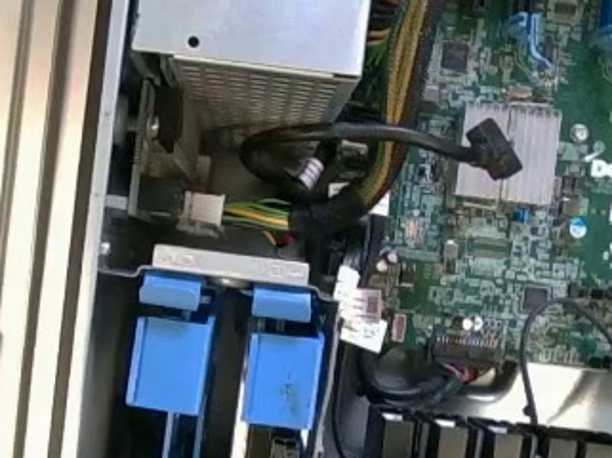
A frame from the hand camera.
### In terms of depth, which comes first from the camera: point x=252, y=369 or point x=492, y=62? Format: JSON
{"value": "point x=252, y=369"}

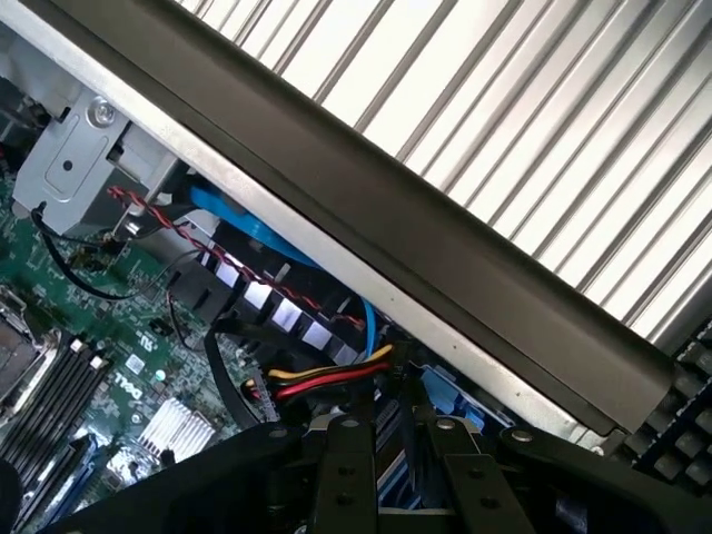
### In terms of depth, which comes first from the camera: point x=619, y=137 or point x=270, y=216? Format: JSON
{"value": "point x=270, y=216"}

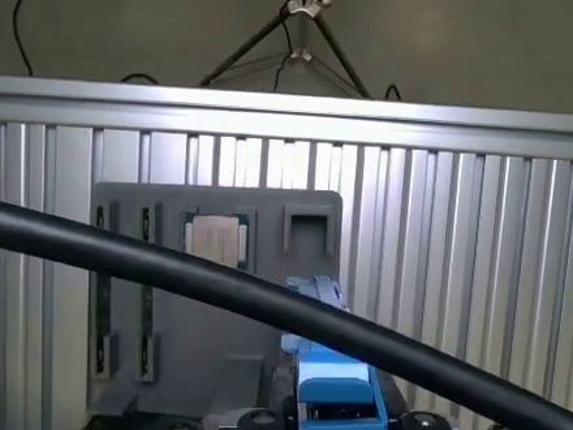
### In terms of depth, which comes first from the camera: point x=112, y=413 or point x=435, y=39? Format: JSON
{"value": "point x=112, y=413"}

